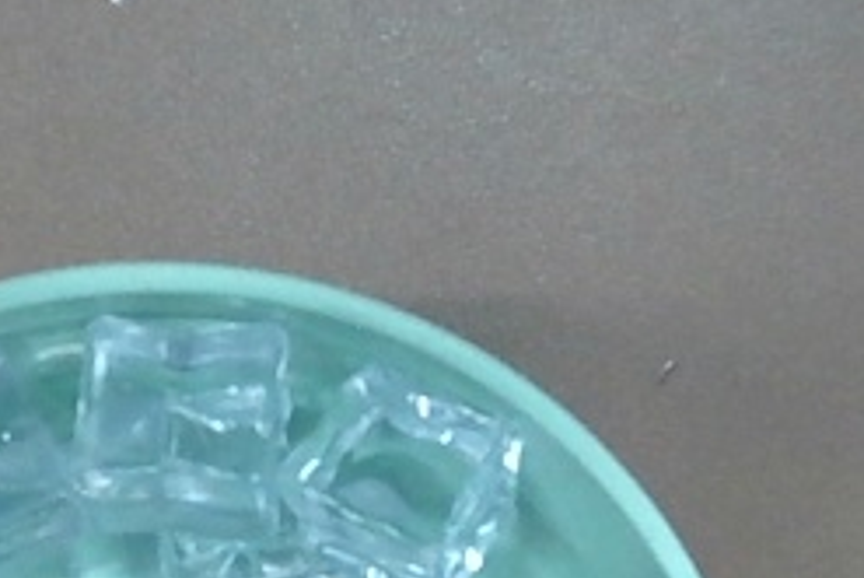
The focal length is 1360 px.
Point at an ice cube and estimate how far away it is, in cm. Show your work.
Pixel: (183, 401)
Edge pixels: (79, 420), (282, 432)
Apparent size = sqrt((282 - 79)**2 + (432 - 420)**2) = 203 px
Physical size ~ 2.4 cm
Depth = focal length * physical size / apparent size = 1360 * 2.4 / 203 = 16.1 cm
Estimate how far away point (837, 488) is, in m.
0.20
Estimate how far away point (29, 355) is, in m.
0.15
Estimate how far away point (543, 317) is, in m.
0.20
